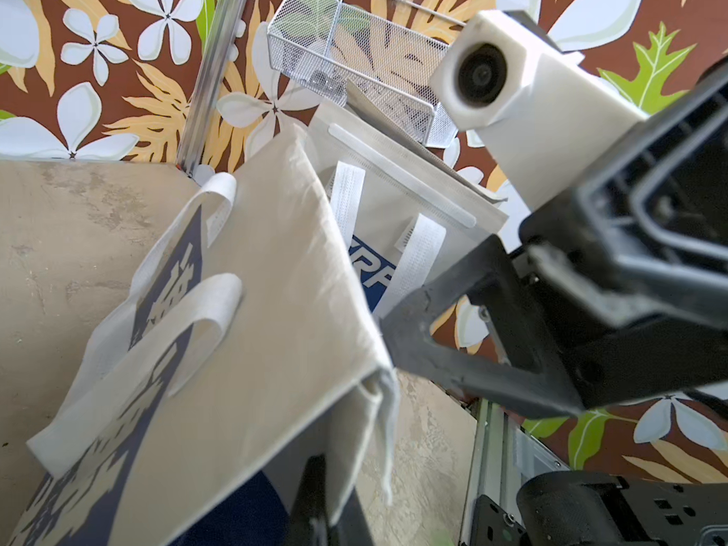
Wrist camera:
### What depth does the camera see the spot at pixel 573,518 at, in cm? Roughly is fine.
About 28 centimetres.

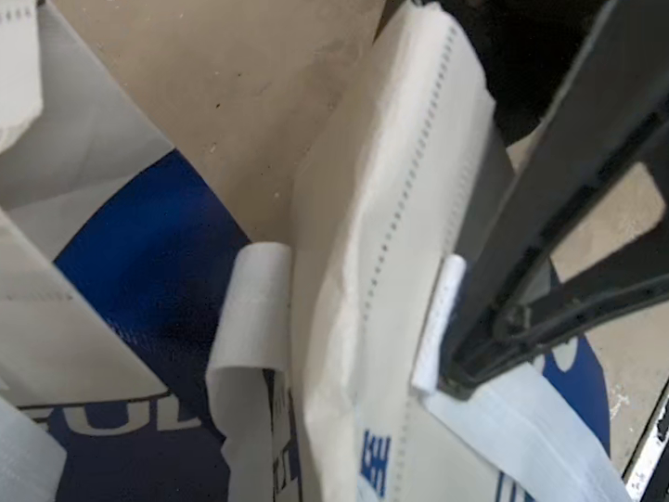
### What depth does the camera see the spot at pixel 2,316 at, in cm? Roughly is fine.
About 14 centimetres.

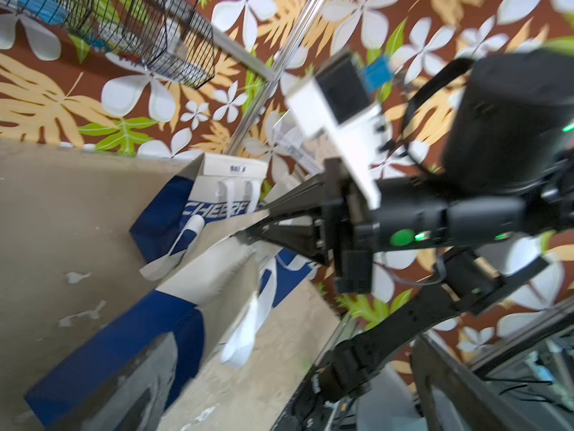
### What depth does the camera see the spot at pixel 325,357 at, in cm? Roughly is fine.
About 56 centimetres.

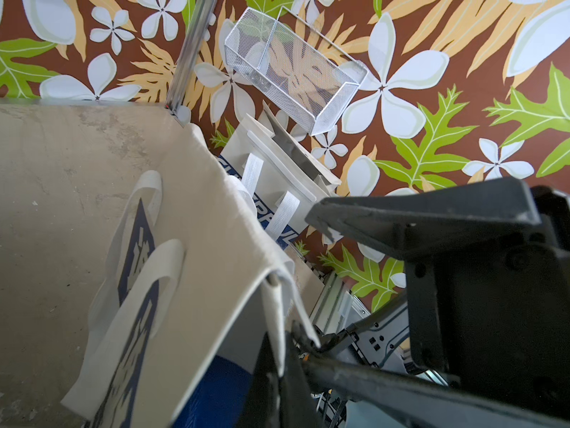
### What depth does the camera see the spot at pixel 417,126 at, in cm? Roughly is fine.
About 51 centimetres.

